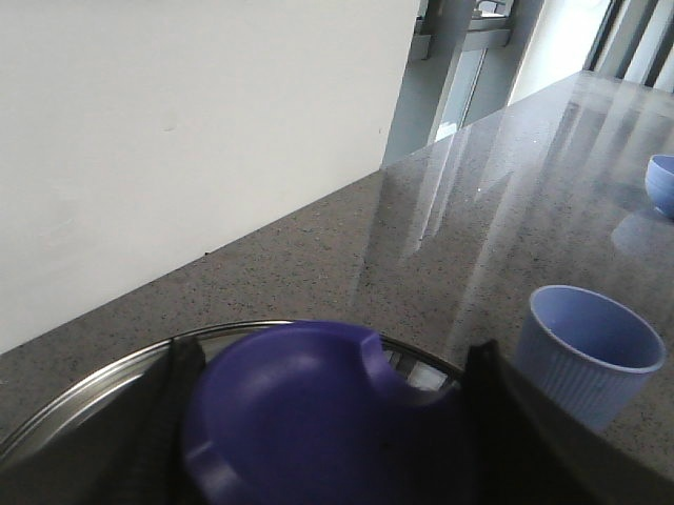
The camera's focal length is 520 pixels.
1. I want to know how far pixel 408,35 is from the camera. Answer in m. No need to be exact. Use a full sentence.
The distance from the camera to pixel 408,35 is 0.70 metres.
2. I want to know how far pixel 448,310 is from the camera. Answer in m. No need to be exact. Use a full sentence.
The distance from the camera to pixel 448,310 is 0.51 metres.
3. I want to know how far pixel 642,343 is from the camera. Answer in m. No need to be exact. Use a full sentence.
The distance from the camera to pixel 642,343 is 0.34 metres.
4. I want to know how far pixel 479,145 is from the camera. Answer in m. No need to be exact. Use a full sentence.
The distance from the camera to pixel 479,145 is 1.01 metres.
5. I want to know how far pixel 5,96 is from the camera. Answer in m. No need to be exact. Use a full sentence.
The distance from the camera to pixel 5,96 is 0.29 metres.
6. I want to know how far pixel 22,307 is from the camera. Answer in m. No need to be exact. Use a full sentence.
The distance from the camera to pixel 22,307 is 0.36 metres.
